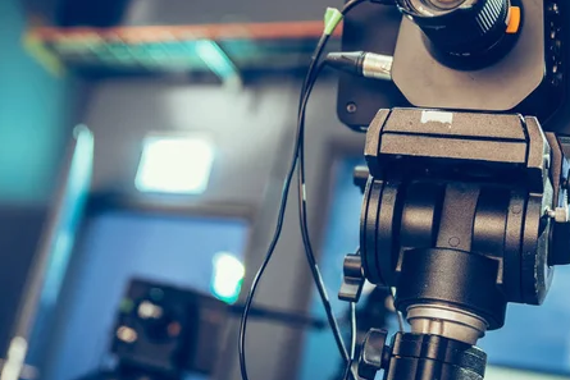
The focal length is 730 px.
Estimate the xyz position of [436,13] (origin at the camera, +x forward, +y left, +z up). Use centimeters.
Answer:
(65, -13, 16)

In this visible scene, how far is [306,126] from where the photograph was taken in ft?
8.30

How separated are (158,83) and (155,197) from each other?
1.64ft

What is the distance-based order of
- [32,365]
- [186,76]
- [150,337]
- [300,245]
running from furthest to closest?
[186,76] → [300,245] → [32,365] → [150,337]

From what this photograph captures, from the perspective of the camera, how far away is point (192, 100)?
284cm

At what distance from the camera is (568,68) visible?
72cm

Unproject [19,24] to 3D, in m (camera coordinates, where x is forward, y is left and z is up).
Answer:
(2.77, 1.01, 0.63)

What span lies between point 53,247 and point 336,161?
956 mm

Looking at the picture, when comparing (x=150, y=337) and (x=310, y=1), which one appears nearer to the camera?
(x=150, y=337)

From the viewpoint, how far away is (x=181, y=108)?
9.32 feet

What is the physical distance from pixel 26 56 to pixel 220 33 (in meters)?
0.81

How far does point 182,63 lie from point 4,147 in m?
0.73

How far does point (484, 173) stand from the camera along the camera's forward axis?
0.67 m

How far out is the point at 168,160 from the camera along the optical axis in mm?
2767

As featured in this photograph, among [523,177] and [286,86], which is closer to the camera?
[523,177]

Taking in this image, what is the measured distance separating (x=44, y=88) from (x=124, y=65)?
33cm

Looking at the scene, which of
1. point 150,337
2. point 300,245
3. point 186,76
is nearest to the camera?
point 150,337

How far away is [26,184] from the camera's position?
2.75 metres

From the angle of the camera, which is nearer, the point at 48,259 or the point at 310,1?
the point at 48,259

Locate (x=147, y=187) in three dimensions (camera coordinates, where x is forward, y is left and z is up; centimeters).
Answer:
(276, 52, 1)

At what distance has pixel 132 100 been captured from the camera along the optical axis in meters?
2.96

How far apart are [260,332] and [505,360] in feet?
2.49

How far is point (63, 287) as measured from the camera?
2746 mm
